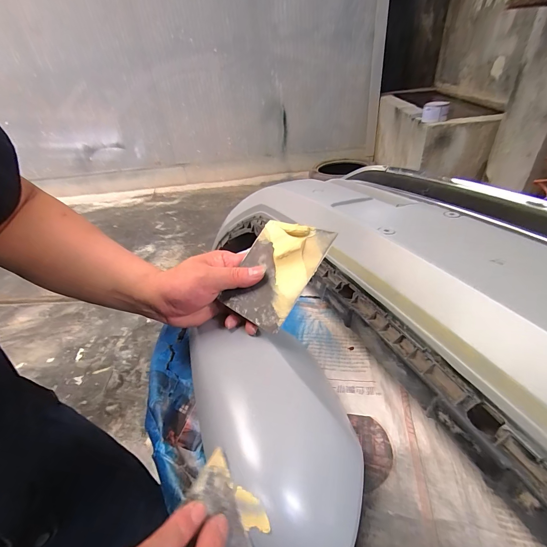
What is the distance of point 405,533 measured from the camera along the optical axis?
204 mm

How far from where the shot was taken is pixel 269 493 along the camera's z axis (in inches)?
7.85

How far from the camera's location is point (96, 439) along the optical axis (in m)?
0.481

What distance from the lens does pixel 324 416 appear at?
0.747 ft

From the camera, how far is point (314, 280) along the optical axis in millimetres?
416

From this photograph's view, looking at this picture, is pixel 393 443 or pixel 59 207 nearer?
pixel 393 443

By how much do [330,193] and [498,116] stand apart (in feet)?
6.141

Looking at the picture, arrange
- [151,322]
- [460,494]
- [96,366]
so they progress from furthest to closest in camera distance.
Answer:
[151,322] → [96,366] → [460,494]

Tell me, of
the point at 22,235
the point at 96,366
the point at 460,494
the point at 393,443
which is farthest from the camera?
the point at 96,366

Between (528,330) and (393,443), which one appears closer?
(528,330)

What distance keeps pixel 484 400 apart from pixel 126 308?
0.351m

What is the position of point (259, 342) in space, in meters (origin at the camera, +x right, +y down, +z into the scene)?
(-0.013, 0.068, 0.282)

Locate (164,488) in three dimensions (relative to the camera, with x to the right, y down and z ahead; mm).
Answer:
(-86, 170, 228)

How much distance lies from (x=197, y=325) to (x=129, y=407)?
123.4cm

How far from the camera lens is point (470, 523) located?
0.664 feet

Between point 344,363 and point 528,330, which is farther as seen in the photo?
point 344,363

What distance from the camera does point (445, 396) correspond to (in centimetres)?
24.1

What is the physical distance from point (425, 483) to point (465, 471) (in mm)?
36

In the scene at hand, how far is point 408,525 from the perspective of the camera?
0.208 meters

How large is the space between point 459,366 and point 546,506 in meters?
0.093

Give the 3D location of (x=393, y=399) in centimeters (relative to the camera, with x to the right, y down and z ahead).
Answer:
(12.4, 13.0, 29.7)

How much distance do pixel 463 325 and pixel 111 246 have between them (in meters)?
0.370

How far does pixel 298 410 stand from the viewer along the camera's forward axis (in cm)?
23.1
